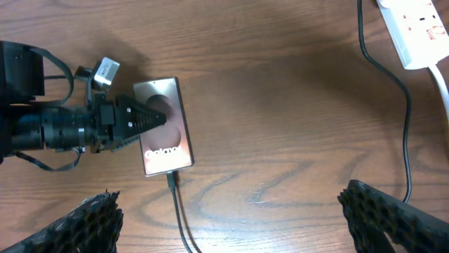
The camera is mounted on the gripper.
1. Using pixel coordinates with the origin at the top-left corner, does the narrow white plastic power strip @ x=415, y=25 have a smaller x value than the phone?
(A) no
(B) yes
A
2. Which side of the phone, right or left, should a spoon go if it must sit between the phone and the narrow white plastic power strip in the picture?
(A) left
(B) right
B
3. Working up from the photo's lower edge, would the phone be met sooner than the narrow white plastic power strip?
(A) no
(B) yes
B
